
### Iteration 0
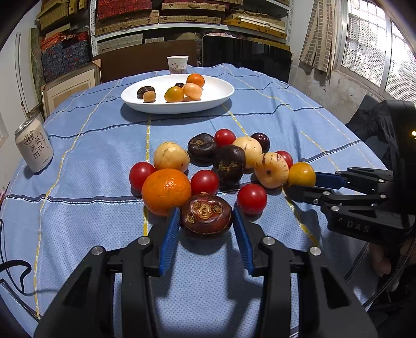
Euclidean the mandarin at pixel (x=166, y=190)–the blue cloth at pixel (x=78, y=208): 12.1 cm.
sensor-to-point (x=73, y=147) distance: 21.2 cm.
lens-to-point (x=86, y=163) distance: 18.8 cm.
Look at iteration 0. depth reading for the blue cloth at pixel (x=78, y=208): 13.9 cm.
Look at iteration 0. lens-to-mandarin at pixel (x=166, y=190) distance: 12.6 cm.

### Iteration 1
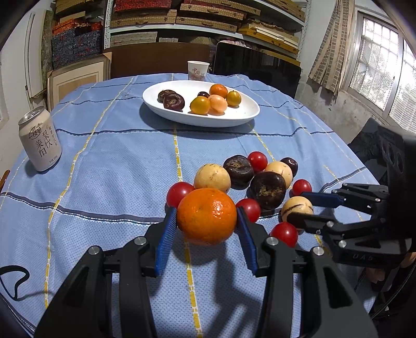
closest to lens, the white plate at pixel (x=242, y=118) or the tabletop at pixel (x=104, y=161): The tabletop.
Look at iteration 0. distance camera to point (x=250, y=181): 18.4 cm.
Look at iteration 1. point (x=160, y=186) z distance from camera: 17.9 cm.
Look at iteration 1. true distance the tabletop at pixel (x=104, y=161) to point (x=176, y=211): 14.6 cm.
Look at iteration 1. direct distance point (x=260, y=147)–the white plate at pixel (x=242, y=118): 6.0 cm.
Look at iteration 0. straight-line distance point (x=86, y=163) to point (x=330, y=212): 29.2 cm.
